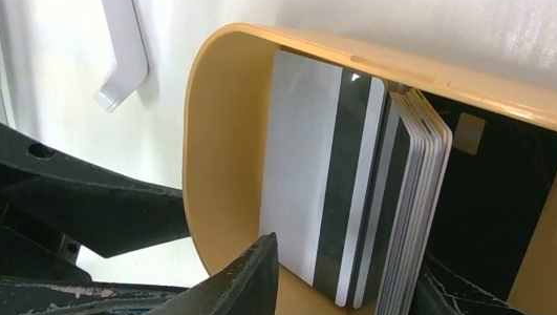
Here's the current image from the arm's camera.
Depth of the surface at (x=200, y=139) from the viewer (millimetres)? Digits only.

184

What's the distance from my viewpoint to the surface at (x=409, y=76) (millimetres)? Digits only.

100

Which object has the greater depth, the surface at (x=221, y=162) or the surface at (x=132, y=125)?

surface at (x=132, y=125)

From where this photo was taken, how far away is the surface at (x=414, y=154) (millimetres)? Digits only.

96

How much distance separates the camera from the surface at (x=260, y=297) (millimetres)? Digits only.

106

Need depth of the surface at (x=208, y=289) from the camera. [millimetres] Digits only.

98

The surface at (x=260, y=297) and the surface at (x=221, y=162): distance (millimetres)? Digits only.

92

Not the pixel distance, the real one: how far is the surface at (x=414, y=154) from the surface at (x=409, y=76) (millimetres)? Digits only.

18

